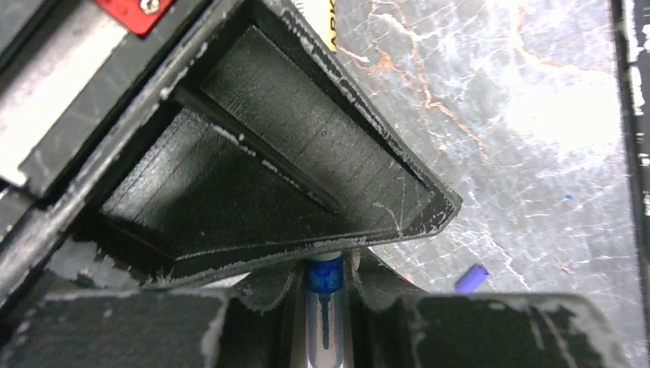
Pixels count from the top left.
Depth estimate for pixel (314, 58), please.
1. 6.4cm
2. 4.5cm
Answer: 1. 6.4cm
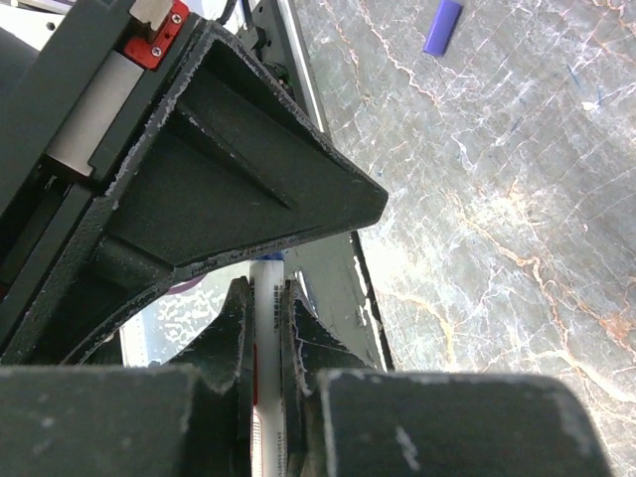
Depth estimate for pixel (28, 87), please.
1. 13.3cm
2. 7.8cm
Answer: 2. 7.8cm
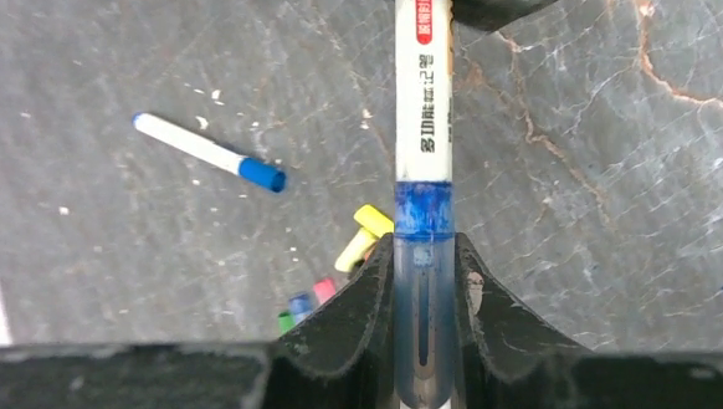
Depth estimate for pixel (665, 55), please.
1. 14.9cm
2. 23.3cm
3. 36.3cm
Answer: 2. 23.3cm
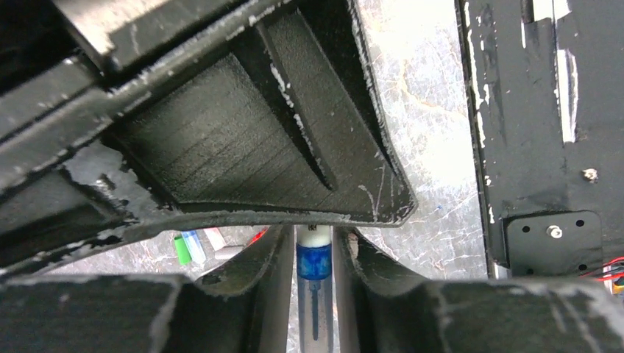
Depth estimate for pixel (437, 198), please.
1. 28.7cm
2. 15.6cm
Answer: 1. 28.7cm
